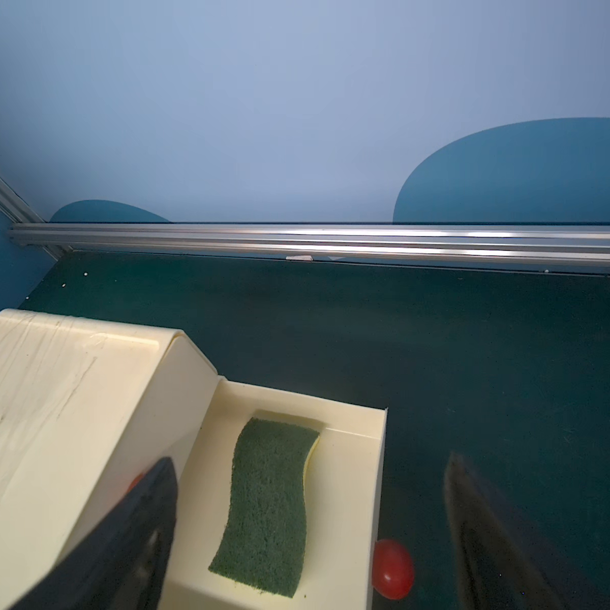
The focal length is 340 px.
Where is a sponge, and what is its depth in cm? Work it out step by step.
Pixel: (269, 501)
Opposite edges: (230, 497), (305, 513)
Span in pixels = sqrt((305 - 230)^2 + (513 - 497)^2) = 77 px
Real span: about 6.5 cm
Distance = focal length * real span / span in pixels = 340 * 6.5 / 77 = 28.7 cm
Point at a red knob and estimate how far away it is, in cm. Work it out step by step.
Pixel: (394, 567)
Opposite edges: (372, 569), (414, 569)
Span in pixels = 414 - 372 = 42 px
Real span: about 2.9 cm
Distance = focal length * real span / span in pixels = 340 * 2.9 / 42 = 23.5 cm
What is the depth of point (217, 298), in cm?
58.8
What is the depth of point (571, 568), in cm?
6.1
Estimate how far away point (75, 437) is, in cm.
22.3
